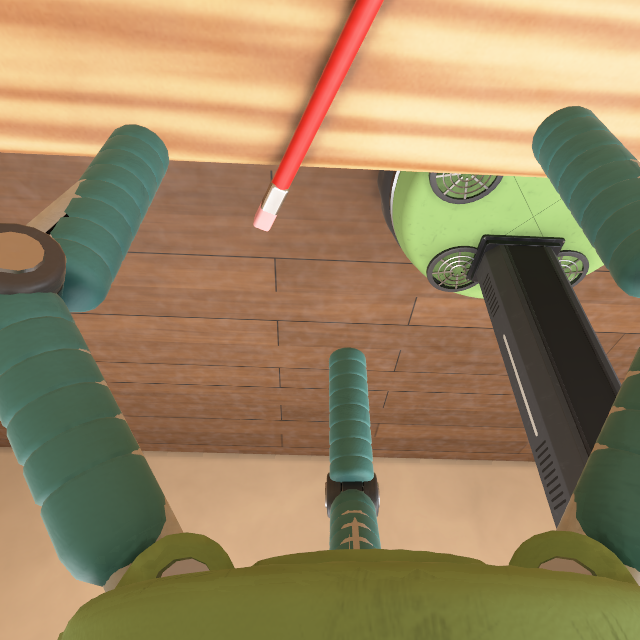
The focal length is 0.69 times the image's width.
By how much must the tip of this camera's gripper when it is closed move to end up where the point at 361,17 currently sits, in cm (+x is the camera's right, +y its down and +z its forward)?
(0.8, -9.0, 4.0)

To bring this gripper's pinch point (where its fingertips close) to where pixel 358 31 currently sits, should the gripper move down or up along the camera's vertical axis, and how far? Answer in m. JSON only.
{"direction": "up", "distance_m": 0.087}

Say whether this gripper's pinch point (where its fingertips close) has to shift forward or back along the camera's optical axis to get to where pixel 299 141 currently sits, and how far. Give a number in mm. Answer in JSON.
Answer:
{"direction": "forward", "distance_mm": 78}

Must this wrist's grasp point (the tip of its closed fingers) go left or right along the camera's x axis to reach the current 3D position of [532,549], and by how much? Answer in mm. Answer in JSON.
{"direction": "right", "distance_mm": 18}

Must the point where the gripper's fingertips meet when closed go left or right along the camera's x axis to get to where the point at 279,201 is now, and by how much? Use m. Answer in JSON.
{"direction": "left", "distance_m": 0.028}

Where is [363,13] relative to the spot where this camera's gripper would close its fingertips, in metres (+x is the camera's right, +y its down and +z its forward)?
(0.008, -0.091, 0.039)

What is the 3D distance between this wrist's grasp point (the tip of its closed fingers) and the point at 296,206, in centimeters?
107.7

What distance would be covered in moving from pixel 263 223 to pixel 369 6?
0.359 feet

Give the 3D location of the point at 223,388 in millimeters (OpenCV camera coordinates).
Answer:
(-397, 282, 1843)

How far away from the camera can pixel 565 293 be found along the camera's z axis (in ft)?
2.757

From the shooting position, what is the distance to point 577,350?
2.468ft

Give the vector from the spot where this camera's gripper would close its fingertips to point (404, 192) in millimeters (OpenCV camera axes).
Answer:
(160, -230, 763)

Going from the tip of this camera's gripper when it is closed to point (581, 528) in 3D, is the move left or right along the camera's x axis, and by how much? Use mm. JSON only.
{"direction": "right", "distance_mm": 25}

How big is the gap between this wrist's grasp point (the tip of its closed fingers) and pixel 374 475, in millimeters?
75

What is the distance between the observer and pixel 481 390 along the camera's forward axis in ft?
6.027

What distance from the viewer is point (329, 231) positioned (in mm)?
1228

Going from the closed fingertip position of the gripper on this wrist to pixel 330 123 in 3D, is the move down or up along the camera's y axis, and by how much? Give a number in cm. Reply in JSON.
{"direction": "up", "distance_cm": 6.7}

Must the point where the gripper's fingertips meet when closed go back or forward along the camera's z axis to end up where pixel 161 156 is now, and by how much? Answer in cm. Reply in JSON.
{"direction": "back", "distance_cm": 2.4}
